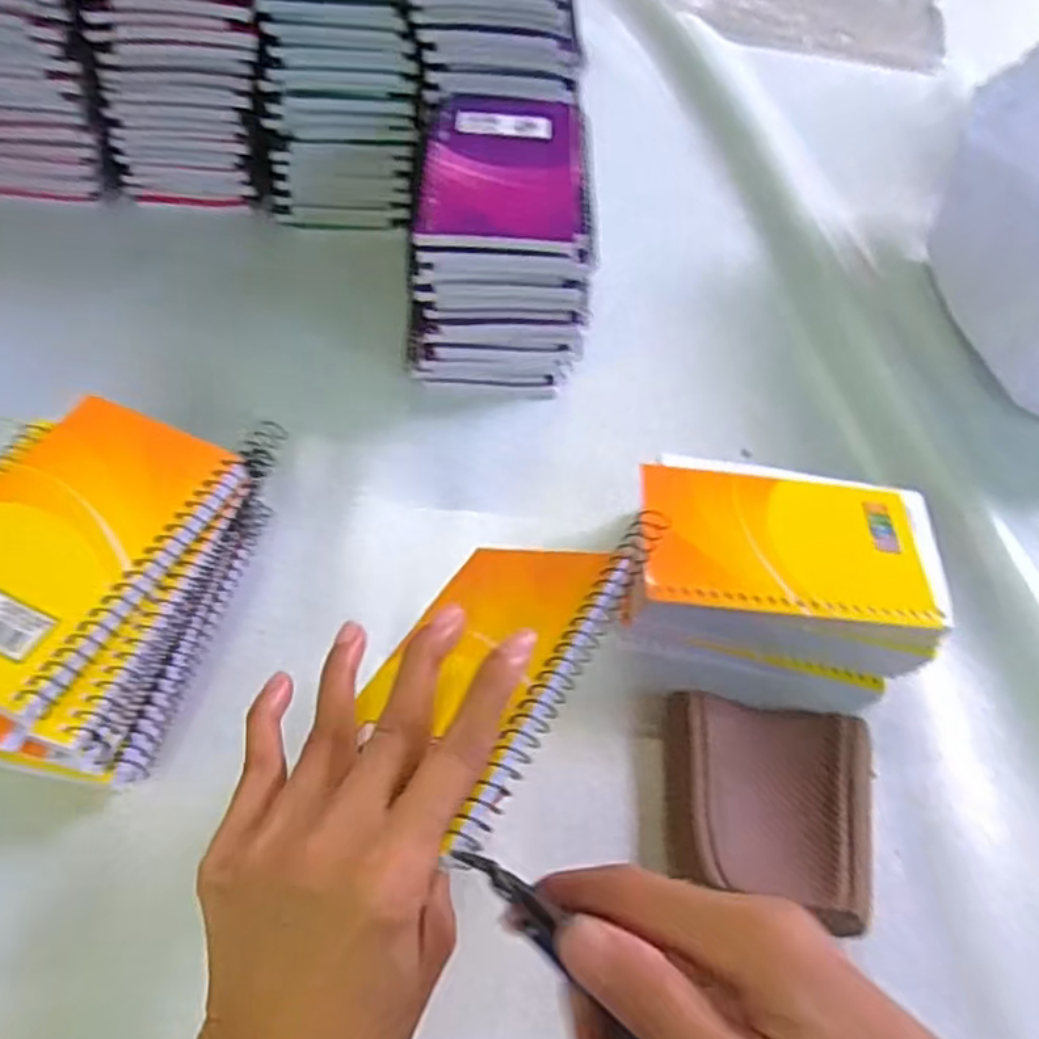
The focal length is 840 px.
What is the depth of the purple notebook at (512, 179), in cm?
46.5
